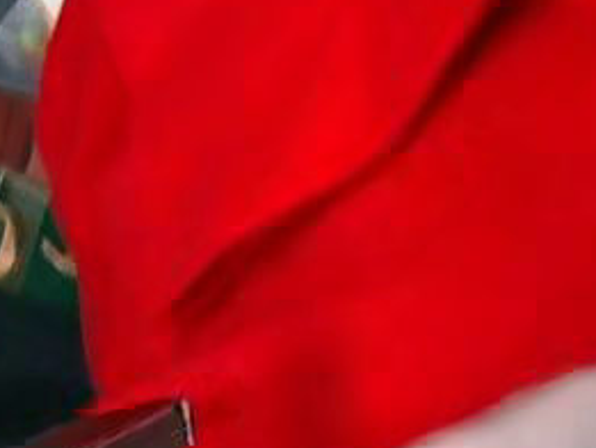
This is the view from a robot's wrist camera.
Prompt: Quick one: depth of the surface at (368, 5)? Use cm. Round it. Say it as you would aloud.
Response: fourteen centimetres

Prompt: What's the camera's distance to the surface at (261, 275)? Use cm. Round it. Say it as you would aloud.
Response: fourteen centimetres

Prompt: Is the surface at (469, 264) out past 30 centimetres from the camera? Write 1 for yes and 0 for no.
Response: 0

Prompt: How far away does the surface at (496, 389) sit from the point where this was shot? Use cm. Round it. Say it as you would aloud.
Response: twelve centimetres

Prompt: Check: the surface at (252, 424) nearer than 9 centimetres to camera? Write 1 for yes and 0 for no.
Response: 0

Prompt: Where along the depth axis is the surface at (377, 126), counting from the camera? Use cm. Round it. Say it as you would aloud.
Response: thirteen centimetres

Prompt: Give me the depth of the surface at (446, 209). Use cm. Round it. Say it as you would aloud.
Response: twelve centimetres

